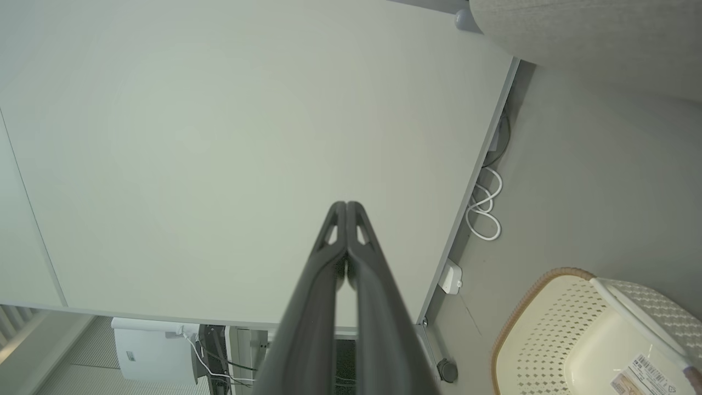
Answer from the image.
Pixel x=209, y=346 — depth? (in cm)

105.8 centimeters

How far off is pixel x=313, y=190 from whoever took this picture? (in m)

0.705 meters

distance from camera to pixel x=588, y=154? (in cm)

49.4 centimeters

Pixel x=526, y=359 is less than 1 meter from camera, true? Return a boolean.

true

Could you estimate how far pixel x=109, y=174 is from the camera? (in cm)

63.5 centimeters

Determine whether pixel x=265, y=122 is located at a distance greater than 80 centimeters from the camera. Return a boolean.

false

